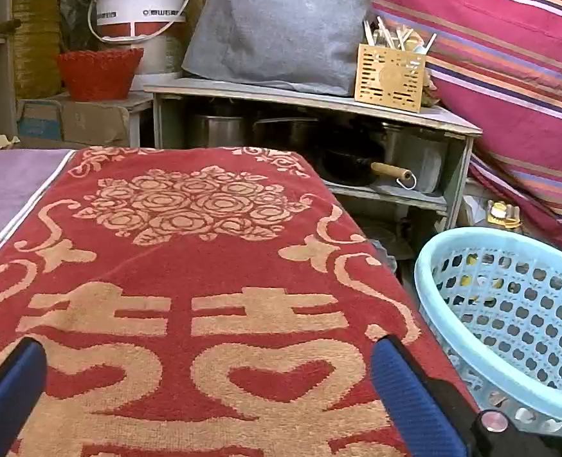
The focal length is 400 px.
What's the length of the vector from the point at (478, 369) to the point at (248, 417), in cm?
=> 13.6 centimeters
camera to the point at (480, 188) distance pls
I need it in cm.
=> 123.9 centimeters
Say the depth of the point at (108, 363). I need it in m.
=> 0.195 meters
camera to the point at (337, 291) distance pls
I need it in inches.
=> 11.3 inches
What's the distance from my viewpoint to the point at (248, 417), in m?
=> 0.180 meters
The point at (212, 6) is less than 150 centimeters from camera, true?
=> yes
